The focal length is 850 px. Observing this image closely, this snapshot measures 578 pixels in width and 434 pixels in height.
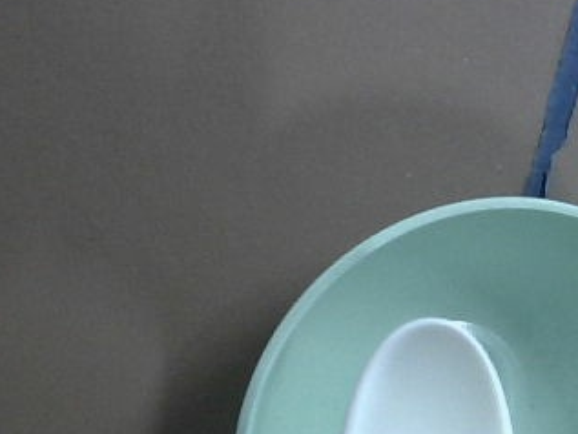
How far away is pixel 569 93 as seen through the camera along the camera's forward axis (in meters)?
0.263

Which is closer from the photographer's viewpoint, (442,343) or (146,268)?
(442,343)

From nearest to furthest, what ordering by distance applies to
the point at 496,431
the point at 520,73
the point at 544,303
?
the point at 496,431, the point at 544,303, the point at 520,73

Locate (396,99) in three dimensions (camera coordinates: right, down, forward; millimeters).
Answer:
(33, -36, 258)

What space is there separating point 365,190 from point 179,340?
0.072 metres

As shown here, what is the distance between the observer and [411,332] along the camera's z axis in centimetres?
18.0

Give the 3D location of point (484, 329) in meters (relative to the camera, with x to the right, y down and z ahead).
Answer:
(0.059, 0.034, 0.251)

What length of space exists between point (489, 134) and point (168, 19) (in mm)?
102

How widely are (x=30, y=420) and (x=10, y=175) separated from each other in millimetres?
71

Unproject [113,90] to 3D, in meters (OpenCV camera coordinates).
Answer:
(-0.050, -0.036, 0.251)

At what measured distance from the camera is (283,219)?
25.7 cm

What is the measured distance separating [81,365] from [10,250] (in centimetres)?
3.9

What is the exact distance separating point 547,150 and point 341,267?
96 millimetres

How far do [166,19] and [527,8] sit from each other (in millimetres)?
110

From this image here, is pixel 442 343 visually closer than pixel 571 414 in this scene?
Yes

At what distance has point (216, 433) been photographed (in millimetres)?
259

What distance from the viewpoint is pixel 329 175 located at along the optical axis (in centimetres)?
25.8

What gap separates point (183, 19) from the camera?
0.826 ft

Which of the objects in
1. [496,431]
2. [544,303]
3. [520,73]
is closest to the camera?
[496,431]

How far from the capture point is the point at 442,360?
0.583 ft

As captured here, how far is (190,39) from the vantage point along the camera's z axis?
252 mm

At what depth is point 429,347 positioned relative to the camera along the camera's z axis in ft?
0.588

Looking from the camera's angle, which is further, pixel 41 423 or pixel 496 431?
pixel 41 423
